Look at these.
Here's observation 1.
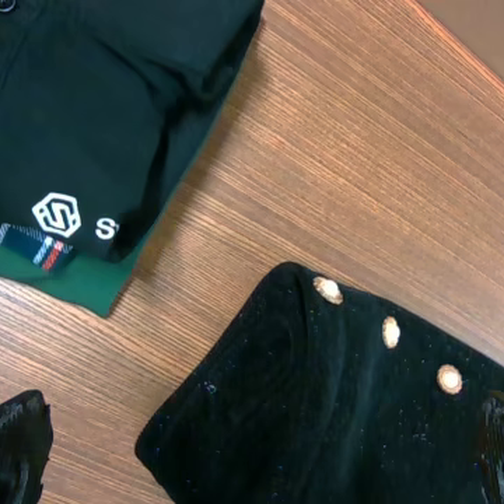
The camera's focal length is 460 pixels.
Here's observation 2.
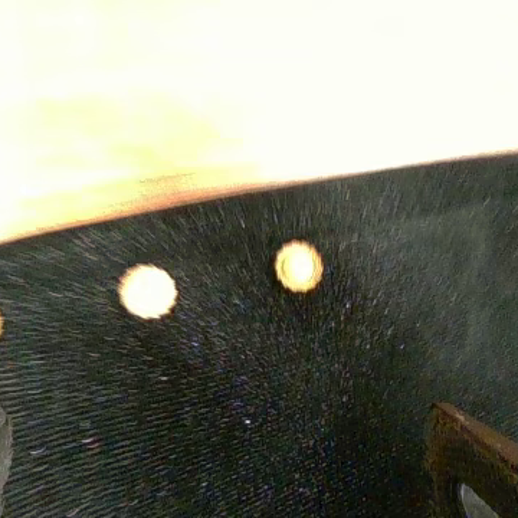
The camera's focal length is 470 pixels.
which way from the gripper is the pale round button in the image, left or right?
left
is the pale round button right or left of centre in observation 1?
right
